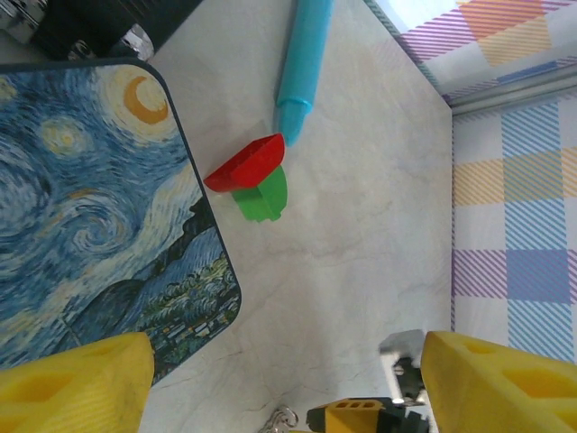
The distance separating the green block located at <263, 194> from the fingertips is 6.8 inches.
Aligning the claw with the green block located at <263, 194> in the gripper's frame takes 0.6 inches left and 1.0 inches down.
